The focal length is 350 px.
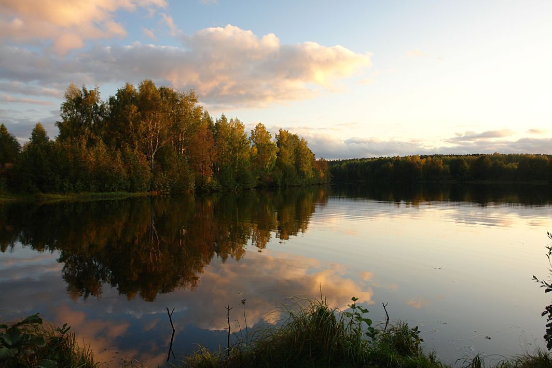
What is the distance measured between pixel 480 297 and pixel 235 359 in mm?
7631

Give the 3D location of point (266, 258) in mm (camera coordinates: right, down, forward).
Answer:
(-373, 2905, 13461)

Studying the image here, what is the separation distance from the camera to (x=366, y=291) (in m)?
9.79

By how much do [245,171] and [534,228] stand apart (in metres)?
49.8

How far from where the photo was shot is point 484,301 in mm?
9273

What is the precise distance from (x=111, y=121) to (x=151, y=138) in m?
7.36

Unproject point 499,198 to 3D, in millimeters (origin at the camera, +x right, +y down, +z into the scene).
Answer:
(30256, 1963, 46781)

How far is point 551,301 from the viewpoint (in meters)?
9.10

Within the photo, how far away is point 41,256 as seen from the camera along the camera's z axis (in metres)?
13.5

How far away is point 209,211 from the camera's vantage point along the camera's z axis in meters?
29.6

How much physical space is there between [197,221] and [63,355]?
18.2 meters

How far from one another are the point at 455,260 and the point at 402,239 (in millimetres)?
4375

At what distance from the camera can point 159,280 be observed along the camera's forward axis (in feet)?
34.4

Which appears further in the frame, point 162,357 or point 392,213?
point 392,213

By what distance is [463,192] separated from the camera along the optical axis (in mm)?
65562

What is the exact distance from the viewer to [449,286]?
34.5ft

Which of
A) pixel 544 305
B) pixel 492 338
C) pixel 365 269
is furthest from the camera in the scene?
pixel 365 269

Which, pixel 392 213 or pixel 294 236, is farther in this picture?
pixel 392 213

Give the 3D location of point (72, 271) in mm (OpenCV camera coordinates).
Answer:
(-6724, 2878, 11430)

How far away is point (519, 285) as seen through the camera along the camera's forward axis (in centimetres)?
1081

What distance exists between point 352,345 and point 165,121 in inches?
1864

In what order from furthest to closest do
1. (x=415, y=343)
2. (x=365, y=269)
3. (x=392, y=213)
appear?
(x=392, y=213)
(x=365, y=269)
(x=415, y=343)
